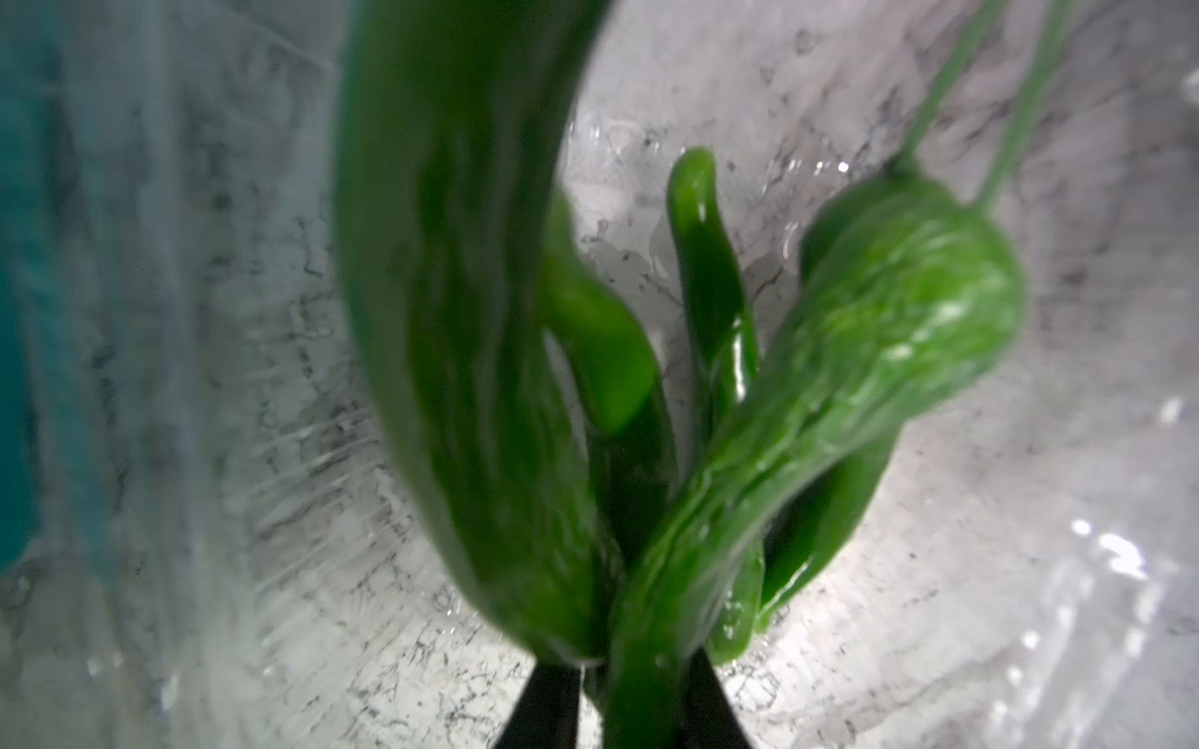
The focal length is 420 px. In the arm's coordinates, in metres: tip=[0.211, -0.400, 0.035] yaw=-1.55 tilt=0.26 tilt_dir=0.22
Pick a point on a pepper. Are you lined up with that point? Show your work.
Pepper: pixel (705, 310)
Spot straight below the gripper: (610, 616)
Error right in the image ~ 0.021 m
Error up in the image ~ 0.064 m
Image right, in the arm's axes = (cos(yaw), sin(yaw)) = (cos(-1.55), sin(-1.55)) = (0.021, -1.000)
Image up, in the arm's axes = (-sin(yaw), cos(yaw)) = (1.000, 0.021)
Move = error right * image right + error up * image up = 0.021 * (0.021, -1.000) + 0.064 * (1.000, 0.021) = (0.064, -0.020) m
Goal = tip + move = (0.211, -0.400) + (0.064, -0.020) = (0.275, -0.420) m
Length of the move = sqrt(0.064**2 + (-0.020)**2) = 0.067 m
Lined up (within 0.02 m)? 0.067 >= 0.02, so no
